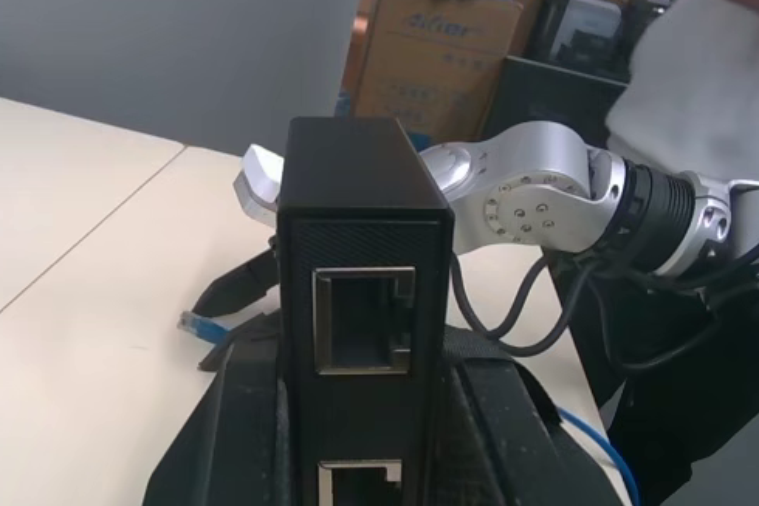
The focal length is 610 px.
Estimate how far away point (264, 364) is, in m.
0.082
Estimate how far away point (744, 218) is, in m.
0.340
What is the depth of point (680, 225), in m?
0.341
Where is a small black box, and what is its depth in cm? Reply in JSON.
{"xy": [364, 220], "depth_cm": 7.2}
